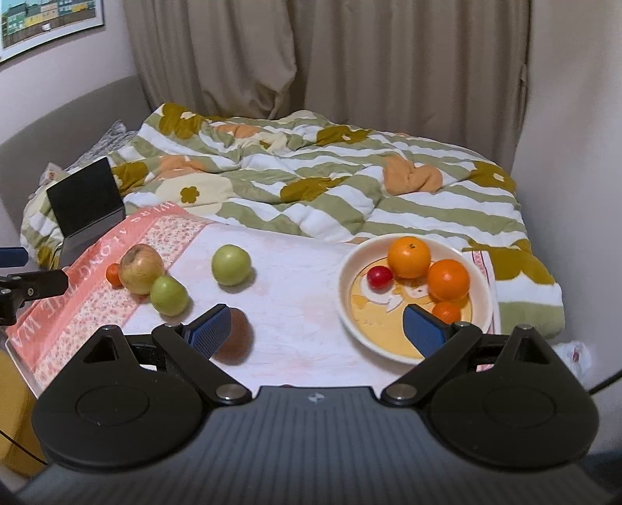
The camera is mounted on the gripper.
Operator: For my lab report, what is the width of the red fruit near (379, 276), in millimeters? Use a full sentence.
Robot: The real-world width of the red fruit near (379, 276) is close to 33 mm.
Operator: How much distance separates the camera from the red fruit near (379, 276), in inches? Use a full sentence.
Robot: From where the picture was taken, the red fruit near (379, 276) is about 14.0 in away.
